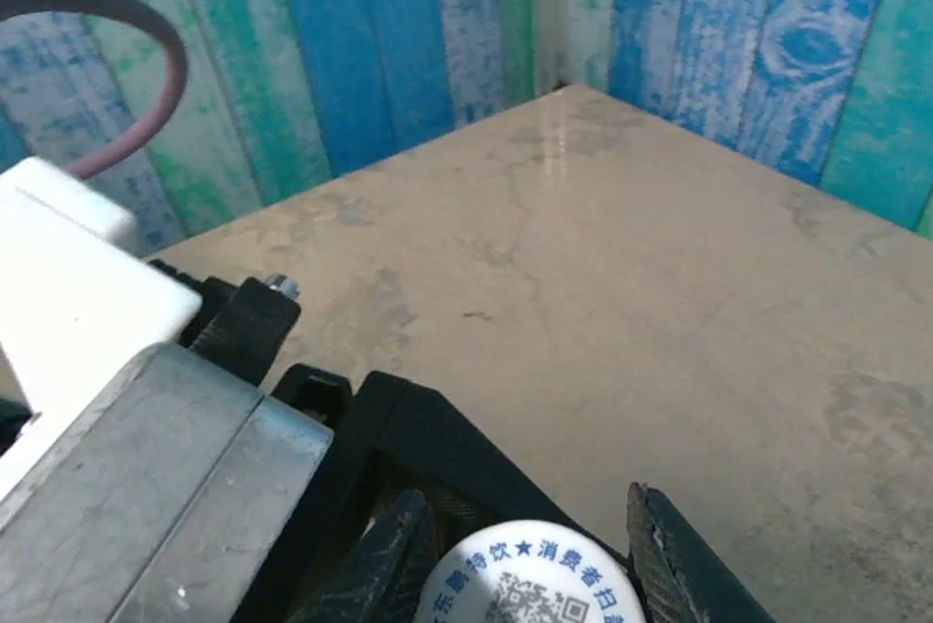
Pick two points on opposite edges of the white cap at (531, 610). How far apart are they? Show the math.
Actual size ≈ 2.7 cm
Opposite edges: (417, 610), (642, 610)
Size in pixels = 642 - 417 = 225 px
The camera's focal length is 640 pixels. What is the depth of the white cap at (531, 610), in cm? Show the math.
Depth = focal length * actual size / size in pixels = 640 * 2.7 / 225 = 7.7 cm
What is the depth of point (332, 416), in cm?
14.4
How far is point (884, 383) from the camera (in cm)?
41.7
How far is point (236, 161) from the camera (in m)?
0.633
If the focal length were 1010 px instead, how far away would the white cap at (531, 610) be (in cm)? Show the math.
Depth = focal length * actual size / size in pixels = 1010 * 2.7 / 225 = 12.1 cm
